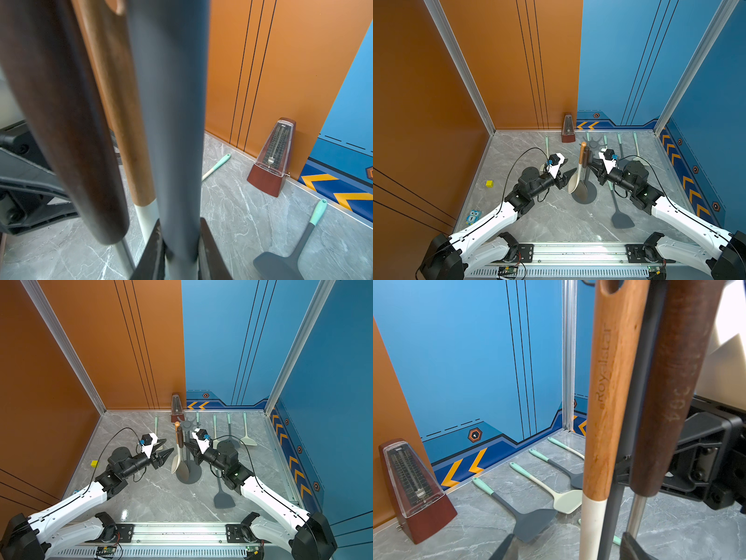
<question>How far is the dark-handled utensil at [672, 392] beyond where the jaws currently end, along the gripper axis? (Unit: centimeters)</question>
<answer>1.0 centimeters</answer>
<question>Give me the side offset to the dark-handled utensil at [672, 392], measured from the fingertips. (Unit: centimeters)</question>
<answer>4.1 centimeters to the right</answer>
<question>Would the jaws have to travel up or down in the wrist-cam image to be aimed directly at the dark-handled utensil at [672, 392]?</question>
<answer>Up</answer>
